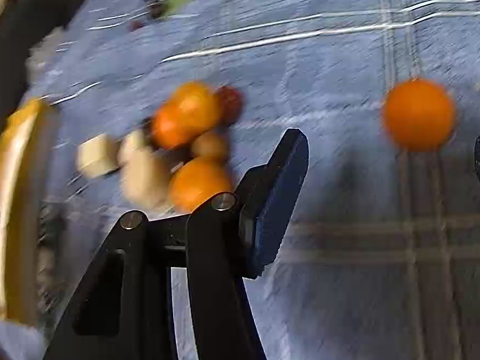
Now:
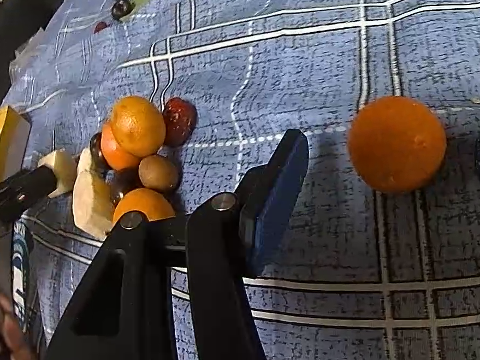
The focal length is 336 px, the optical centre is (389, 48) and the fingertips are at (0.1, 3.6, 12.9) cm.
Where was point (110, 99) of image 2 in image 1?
[155, 88]
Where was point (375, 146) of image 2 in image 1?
[402, 114]
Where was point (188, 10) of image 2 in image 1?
[227, 12]
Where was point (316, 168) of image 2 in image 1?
[351, 139]
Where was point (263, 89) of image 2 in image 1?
[305, 78]
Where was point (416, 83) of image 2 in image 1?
[430, 72]
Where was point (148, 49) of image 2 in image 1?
[193, 45]
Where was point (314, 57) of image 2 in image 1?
[347, 52]
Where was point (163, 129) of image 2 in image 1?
[217, 110]
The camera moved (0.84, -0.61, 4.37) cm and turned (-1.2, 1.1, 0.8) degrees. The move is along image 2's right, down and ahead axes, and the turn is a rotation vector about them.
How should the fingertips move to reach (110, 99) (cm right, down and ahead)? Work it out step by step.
In image 1: (155, 88)
Lens distortion: too large to triangulate
Estimated depth ~ 19.1 cm
Right of the camera ~ -21.7 cm
Down from the camera ~ 3.9 cm
From the fingertips = (right, down, depth) - fingertips = (-21.7, 3.9, 19.1) - (0.1, 3.6, 12.9) = (-21.8, 0.3, 6.2) cm
Would the fingertips close on that exact spot? no
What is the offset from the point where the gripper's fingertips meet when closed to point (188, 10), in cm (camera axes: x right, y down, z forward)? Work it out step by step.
In image 1: (227, 12)
Lens distortion: too large to triangulate
Estimated depth ~ 23.9 cm
Right of the camera ~ -16.5 cm
Down from the camera ~ -3.2 cm
From the fingertips = (right, down, depth) - fingertips = (-16.5, -3.2, 23.9) - (0.1, 3.6, 12.9) = (-16.6, -6.8, 11.0) cm
Would the fingertips close on that exact spot? no
